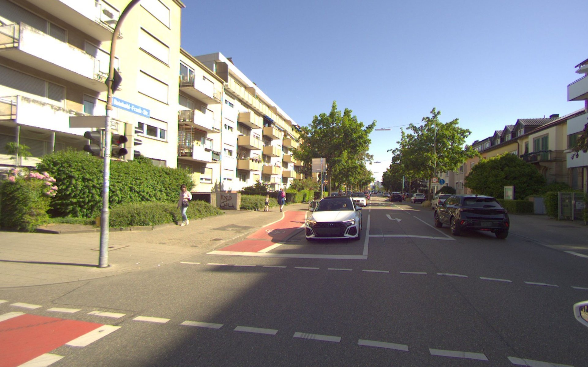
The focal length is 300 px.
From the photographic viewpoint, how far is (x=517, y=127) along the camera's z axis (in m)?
38.6

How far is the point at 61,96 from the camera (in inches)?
592

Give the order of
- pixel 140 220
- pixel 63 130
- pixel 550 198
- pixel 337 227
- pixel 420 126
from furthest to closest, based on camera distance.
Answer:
1. pixel 420 126
2. pixel 550 198
3. pixel 63 130
4. pixel 140 220
5. pixel 337 227

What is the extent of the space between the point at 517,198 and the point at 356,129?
43.8 feet

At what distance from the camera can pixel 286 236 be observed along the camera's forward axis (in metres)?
11.1

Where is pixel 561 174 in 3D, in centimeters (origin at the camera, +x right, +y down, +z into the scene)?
(2482, -98, 2817)

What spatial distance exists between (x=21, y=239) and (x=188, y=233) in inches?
176

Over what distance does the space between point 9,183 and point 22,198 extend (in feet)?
2.32

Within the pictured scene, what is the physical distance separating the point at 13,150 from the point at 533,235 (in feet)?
66.6

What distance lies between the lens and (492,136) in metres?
46.2

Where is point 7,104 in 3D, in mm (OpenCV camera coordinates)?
(-11208, -3024, 11707)

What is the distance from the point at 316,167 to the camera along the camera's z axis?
2261cm

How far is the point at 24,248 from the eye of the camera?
7591 mm

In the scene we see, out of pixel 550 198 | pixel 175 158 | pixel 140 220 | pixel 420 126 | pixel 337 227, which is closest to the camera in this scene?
pixel 337 227

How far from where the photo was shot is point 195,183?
27.6 meters

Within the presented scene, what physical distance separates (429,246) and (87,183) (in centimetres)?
1238

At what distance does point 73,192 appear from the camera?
12599 millimetres

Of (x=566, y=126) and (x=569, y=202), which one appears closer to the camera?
(x=569, y=202)

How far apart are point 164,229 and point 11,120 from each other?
25.6ft

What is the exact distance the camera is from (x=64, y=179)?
37.6ft

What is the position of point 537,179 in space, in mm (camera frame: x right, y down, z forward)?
(21624, -535, 26975)

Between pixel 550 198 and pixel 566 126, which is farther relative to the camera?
pixel 566 126

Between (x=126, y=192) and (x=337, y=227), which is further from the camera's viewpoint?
(x=126, y=192)
